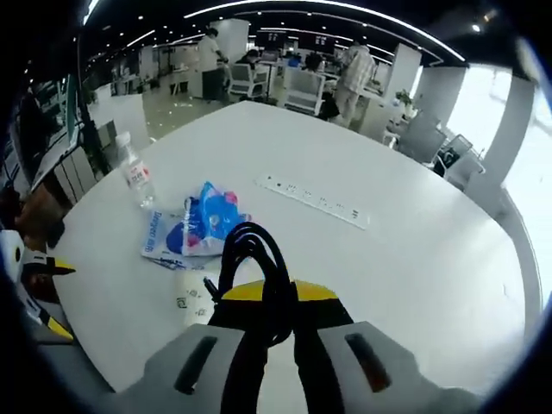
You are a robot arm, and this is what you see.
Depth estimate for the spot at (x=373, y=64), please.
148 cm

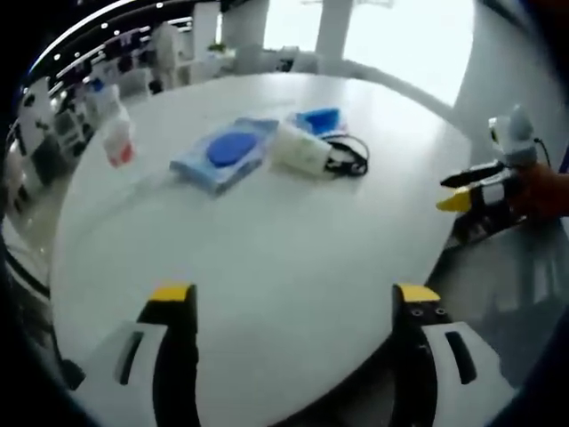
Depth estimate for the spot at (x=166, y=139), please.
34 cm

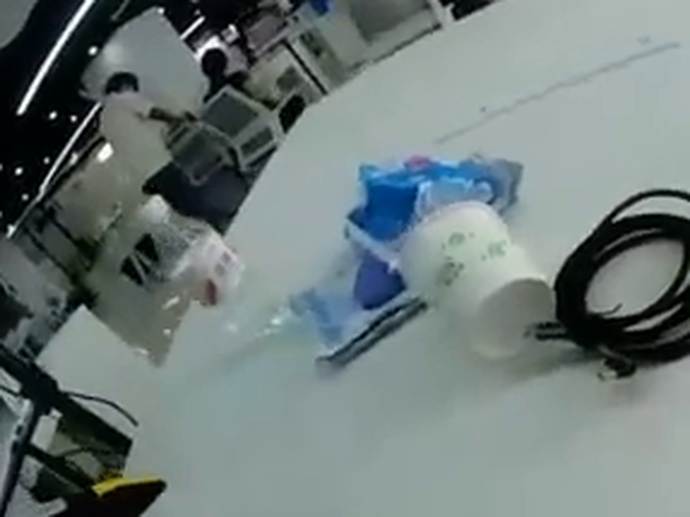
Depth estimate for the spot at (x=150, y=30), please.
498 cm

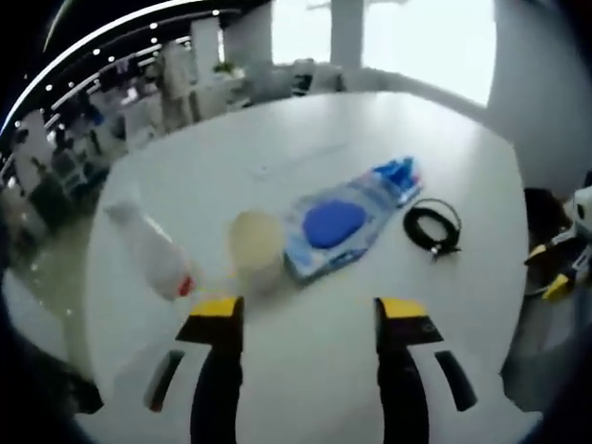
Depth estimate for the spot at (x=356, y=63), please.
204 cm

